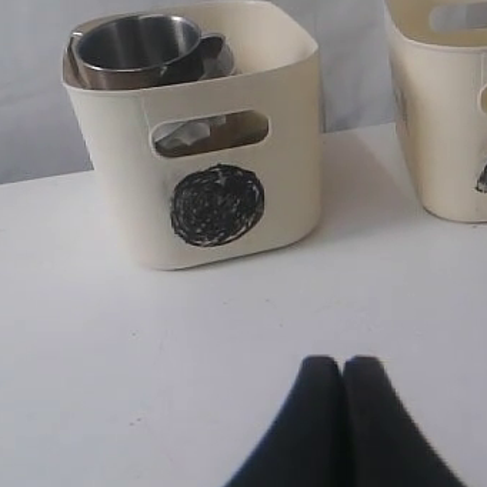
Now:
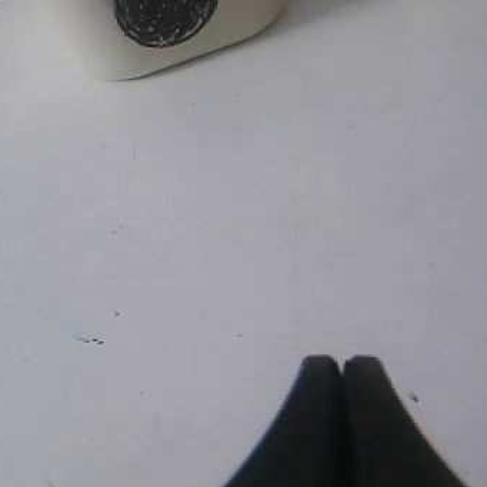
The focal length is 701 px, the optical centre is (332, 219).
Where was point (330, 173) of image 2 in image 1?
hidden
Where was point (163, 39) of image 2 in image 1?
[207, 240]
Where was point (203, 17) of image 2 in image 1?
[247, 226]
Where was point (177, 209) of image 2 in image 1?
[197, 408]
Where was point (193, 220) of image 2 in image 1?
[211, 422]
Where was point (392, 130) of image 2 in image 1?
[409, 358]
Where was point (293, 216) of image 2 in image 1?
hidden
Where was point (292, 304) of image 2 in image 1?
out of view
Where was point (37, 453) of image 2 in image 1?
out of view
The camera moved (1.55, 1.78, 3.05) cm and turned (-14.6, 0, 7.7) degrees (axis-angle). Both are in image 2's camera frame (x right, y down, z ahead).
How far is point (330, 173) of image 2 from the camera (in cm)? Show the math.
In image 1: hidden, so can't triangulate
Depth by eye ~ 37.5 cm
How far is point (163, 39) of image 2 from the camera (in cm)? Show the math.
In image 1: (207, 240)
Lens distortion: small
Corrected for the turn = (207, 240) rotated by (14.6, 0, -7.7) degrees = (196, 76)
Disparity in y = 76 - 39 = 37 px
Pixels from centre = 76 - 219 = -143 px
Depth = (focal length * move down - pixels from centre * move ahead) / disparity = (701 * 1.78 - (-143) * 3.05) / 37 = (1247.78 - (-436.15)) / 37 = 1683.93 / 37 = 45.5 cm
